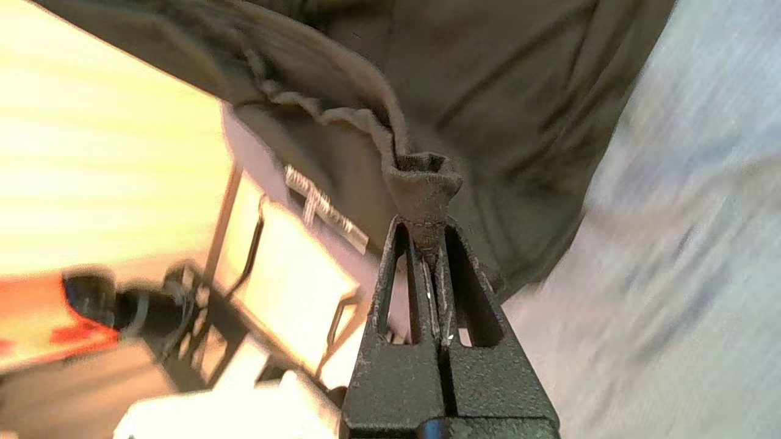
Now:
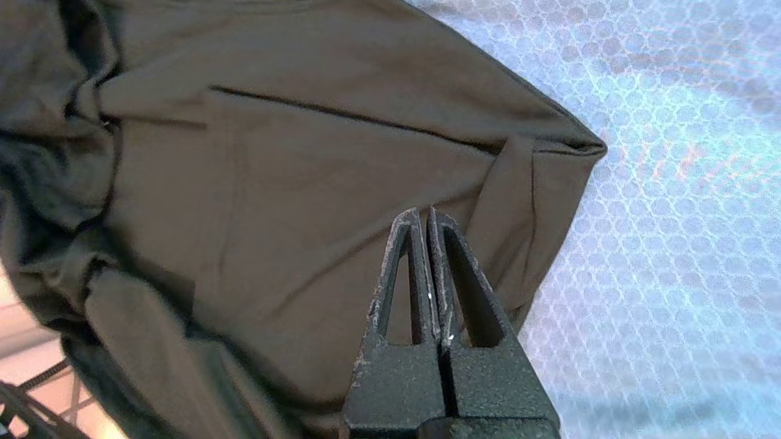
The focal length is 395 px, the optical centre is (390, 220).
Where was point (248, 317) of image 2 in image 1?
[409, 133]
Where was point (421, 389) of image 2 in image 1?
on the gripper
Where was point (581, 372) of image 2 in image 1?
[677, 158]
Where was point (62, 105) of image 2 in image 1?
[297, 1]
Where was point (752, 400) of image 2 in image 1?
out of view
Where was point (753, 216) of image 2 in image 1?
out of view
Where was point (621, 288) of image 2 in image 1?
[715, 81]
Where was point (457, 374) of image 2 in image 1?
on the gripper
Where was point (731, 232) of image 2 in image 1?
out of view
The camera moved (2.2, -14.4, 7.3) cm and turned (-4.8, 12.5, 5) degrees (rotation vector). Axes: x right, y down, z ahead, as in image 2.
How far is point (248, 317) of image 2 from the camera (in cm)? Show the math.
Match in image 1: (409, 133)
Lens distortion: small
With the camera's turn undone = (409, 133) rotated by (4.8, -12.5, -5) degrees = (312, 98)
Shift in y = 98 - 317 = -219 px
Pixels from centre = 98 - 220 = -122 px
Depth = (focal length × move down - pixels from centre × move ahead) / shift = (395 × (-14.4) - (-122) × 7.3) / (-219) = (-5688 - (-890.6)) / (-219) = -4797.4 / (-219) = 21.9 cm
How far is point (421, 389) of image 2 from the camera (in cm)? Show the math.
Match in image 1: it moves with the camera, so can't triangulate
Estimated depth ≈ 7.2 cm
